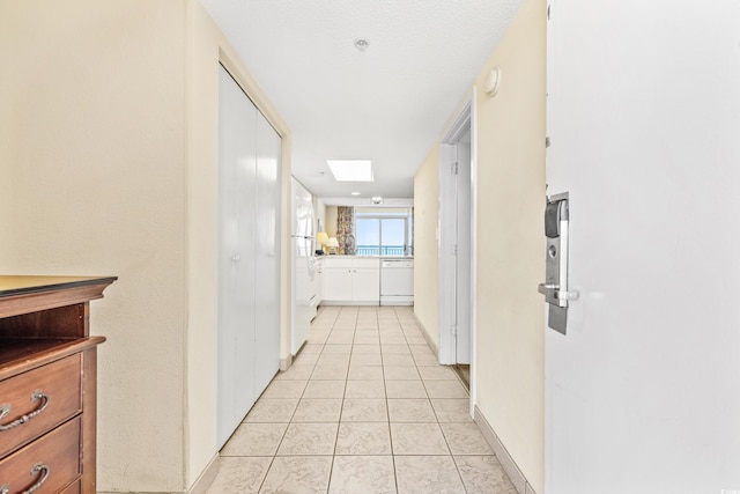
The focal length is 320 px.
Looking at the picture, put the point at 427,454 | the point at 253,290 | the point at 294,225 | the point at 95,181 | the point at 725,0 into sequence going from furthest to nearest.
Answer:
1. the point at 294,225
2. the point at 253,290
3. the point at 427,454
4. the point at 95,181
5. the point at 725,0

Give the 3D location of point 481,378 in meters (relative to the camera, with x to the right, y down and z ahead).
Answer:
(0.67, 0.79, 1.90)

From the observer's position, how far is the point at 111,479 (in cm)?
126

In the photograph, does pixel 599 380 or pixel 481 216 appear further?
pixel 481 216

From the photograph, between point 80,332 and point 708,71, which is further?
point 80,332

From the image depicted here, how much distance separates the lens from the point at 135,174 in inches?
50.3

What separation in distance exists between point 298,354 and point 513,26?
308cm

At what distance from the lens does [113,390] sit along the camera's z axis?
4.15 feet

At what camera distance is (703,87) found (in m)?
0.49

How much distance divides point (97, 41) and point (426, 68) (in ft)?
5.18

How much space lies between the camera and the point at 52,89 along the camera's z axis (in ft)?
4.16

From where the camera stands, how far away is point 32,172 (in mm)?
1271

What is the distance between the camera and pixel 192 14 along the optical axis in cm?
131

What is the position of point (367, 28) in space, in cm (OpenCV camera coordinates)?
(-1, -106, 155)

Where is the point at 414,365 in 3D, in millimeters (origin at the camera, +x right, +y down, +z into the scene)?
(417, 1105, 2977)

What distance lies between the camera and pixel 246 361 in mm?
1991

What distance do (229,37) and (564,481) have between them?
2235 millimetres

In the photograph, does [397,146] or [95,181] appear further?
[397,146]

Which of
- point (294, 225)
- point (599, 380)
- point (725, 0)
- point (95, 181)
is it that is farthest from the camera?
point (294, 225)

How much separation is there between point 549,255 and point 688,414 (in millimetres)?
450

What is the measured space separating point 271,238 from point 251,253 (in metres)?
0.43

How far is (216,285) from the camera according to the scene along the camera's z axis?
1.52 m

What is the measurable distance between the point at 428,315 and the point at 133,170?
3116 mm
